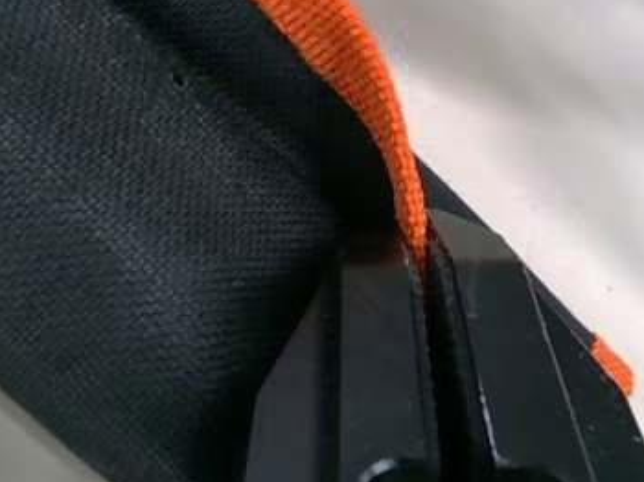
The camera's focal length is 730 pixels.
(1) Please verify whether the lens is less than 60 mm from point x=54, y=162.
Solution: no
(2) Please verify whether the lens is less than 100 mm from point x=484, y=260.
Solution: yes
(3) Please verify whether the lens is less than 200 mm from point x=494, y=183.
Solution: yes
(4) Please verify whether the lens is less than 200 mm from point x=302, y=245.
Solution: yes
(5) Please verify whether the lens is less than 40 mm from point x=199, y=263.
Solution: no
(6) Please verify whether the lens is less than 60 mm from point x=595, y=133.
Solution: no
(7) How far into the scene is point x=295, y=149, counting from the camera? Report lengths in millimetres.
Solution: Point x=295, y=149 sits about 97 mm away.
